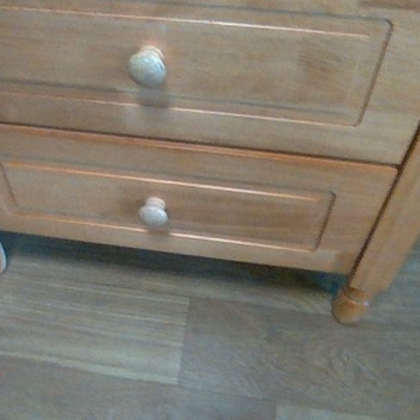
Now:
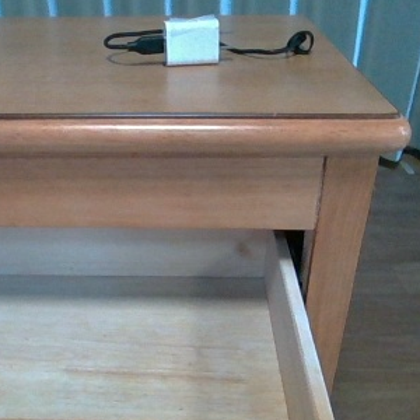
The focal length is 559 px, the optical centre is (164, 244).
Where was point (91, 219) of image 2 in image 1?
out of view
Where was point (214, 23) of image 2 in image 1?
out of view
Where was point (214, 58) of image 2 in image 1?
out of view
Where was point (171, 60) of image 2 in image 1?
out of view
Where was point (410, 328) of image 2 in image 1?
out of view
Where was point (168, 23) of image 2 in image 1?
out of view
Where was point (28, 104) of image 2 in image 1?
out of view
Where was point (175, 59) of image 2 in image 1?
out of view
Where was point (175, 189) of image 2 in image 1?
out of view
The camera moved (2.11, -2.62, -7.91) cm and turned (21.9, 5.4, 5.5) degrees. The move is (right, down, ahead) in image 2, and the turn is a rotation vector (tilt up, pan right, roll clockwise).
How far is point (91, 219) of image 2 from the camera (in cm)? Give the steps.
Match in image 1: out of view, so can't triangulate
Depth ≈ 41.9 cm
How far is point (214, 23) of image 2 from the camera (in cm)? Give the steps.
Match in image 1: out of view, so can't triangulate
Depth ≈ 47.9 cm
